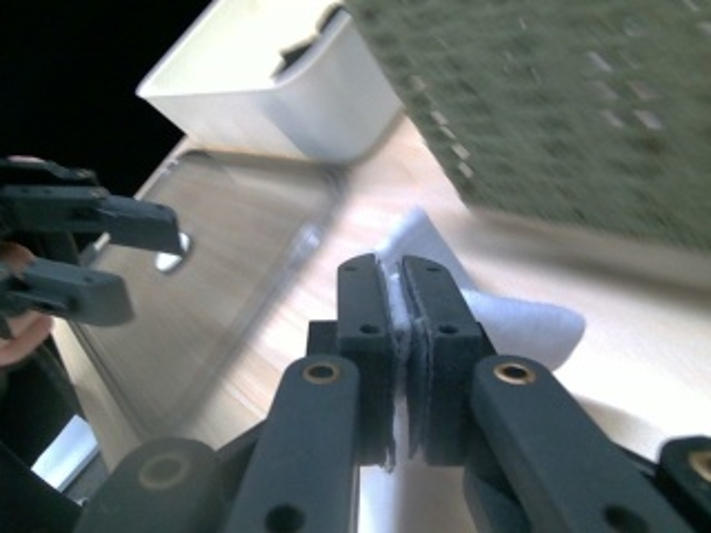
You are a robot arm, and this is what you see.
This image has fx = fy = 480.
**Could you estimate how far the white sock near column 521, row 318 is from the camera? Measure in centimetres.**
Approx. 12.6 centimetres

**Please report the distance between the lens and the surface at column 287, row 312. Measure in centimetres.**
Approx. 27.3 centimetres

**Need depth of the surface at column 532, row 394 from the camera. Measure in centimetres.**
Approx. 6.6 centimetres

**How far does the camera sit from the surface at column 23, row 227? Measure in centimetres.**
Approx. 22.7 centimetres

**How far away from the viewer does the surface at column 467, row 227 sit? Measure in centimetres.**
Approx. 23.3 centimetres

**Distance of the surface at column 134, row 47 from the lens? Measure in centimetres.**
Approx. 119.9 centimetres

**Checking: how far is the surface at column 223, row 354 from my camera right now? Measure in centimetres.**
Approx. 28.3 centimetres

